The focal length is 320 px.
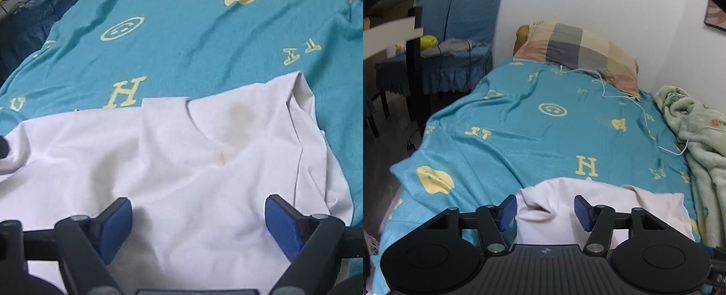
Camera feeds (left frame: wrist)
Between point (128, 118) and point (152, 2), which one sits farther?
point (152, 2)

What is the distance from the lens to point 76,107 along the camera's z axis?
14.61 inches

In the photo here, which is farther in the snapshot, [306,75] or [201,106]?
[306,75]

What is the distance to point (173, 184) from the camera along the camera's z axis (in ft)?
0.60

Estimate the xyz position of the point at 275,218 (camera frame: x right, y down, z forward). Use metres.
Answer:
(0.038, 0.030, 0.123)

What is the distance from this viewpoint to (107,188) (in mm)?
194

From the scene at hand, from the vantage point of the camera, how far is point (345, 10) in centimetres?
34.7

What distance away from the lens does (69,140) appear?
237mm

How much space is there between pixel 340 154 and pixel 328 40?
16.1 cm

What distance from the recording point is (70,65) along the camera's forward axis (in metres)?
0.46

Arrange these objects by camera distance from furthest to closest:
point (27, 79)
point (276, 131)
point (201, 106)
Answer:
point (27, 79) > point (201, 106) > point (276, 131)

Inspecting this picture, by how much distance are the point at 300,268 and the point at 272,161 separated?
0.11m

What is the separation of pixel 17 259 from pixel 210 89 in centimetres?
27.2

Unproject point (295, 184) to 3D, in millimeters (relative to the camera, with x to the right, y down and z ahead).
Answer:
(61, 20, 162)

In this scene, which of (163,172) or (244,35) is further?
(244,35)

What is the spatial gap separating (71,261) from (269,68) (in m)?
0.28

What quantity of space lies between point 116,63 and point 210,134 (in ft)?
0.84

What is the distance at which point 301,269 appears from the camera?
0.07 meters

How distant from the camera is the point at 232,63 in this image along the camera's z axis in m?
0.34

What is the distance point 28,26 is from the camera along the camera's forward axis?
0.96 meters

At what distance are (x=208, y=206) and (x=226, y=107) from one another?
83mm

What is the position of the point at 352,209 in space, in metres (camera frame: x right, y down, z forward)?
(0.100, 0.038, 0.164)

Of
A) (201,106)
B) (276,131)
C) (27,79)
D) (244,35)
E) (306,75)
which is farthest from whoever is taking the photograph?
(27,79)
